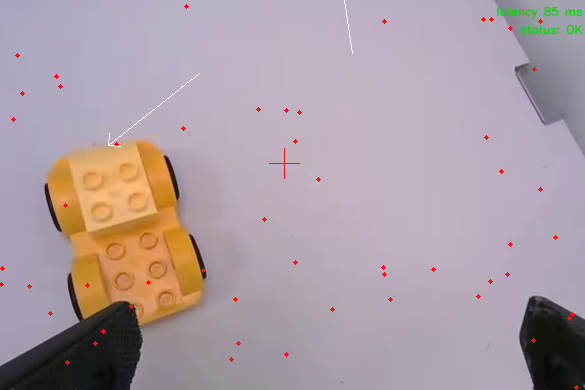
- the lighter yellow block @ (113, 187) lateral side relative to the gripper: left
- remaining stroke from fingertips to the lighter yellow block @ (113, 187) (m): 0.099
